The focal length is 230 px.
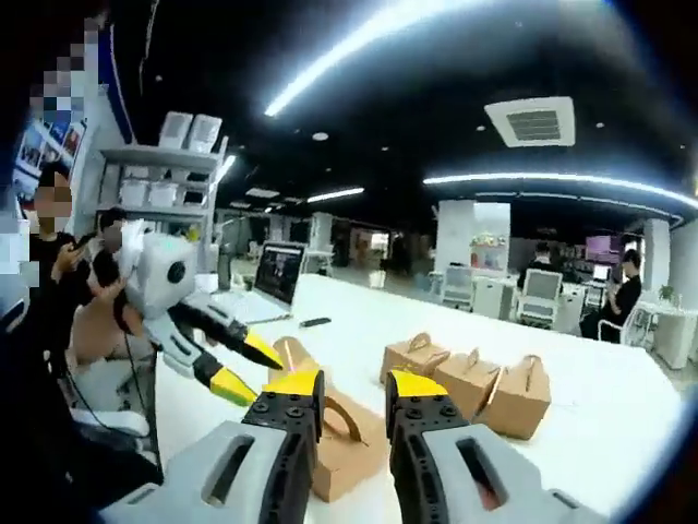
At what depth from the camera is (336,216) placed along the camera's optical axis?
587.1 cm

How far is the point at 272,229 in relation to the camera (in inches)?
234.36

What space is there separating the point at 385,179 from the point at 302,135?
81.76 inches

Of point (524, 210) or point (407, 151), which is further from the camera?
point (524, 210)

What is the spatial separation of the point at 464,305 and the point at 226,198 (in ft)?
20.69

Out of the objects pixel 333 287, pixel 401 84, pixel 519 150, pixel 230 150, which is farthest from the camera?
pixel 230 150

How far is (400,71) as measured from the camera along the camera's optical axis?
1472 mm

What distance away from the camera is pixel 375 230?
5.81 metres

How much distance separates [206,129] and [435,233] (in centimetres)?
526.2

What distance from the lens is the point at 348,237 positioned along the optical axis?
592.7 cm

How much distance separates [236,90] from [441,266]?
531.8 cm

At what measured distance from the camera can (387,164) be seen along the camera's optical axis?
12.266ft

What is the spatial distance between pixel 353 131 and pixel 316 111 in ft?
2.06

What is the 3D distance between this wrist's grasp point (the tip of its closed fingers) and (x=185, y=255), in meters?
0.18

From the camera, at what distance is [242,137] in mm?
2947

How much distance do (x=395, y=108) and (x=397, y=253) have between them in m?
4.00

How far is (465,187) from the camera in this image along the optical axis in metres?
4.29

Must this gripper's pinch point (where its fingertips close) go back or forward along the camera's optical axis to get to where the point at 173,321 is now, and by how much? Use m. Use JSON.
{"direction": "forward", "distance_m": 0.041}

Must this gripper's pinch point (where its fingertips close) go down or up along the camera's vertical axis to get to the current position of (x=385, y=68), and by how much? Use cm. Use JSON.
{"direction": "up", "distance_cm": 177.2}

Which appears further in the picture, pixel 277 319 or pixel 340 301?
pixel 340 301

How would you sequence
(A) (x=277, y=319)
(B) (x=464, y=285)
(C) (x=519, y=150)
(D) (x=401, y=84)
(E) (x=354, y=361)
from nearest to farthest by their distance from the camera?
1. (E) (x=354, y=361)
2. (A) (x=277, y=319)
3. (D) (x=401, y=84)
4. (C) (x=519, y=150)
5. (B) (x=464, y=285)

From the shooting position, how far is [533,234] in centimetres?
386.9

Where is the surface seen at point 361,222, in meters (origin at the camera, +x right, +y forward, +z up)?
(0.184, 5.827, 1.060)

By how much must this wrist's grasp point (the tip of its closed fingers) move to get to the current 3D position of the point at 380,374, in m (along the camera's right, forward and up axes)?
(0.044, 0.322, -0.183)

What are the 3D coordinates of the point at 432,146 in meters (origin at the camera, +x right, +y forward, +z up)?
(1.104, 2.828, 1.652)

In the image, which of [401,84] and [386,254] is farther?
[386,254]

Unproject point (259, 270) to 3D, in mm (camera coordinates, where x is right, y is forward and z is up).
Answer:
(-436, 992, -30)
